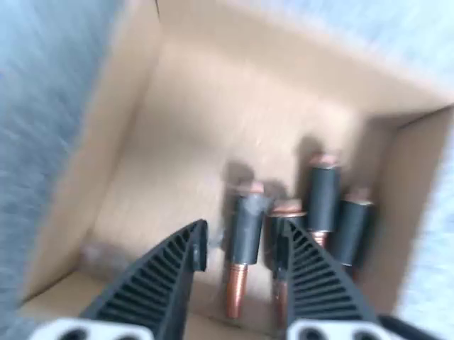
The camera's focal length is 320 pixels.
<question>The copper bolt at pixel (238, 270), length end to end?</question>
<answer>1.2 inches.</answer>
